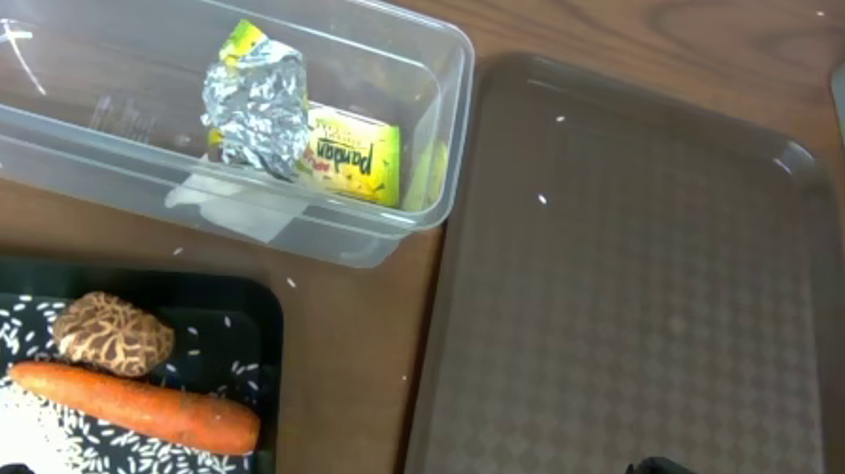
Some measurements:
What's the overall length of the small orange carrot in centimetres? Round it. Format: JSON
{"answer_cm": 14}
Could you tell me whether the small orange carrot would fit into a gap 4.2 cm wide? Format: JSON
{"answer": true}
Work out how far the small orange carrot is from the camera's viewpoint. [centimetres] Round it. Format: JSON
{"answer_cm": 32}
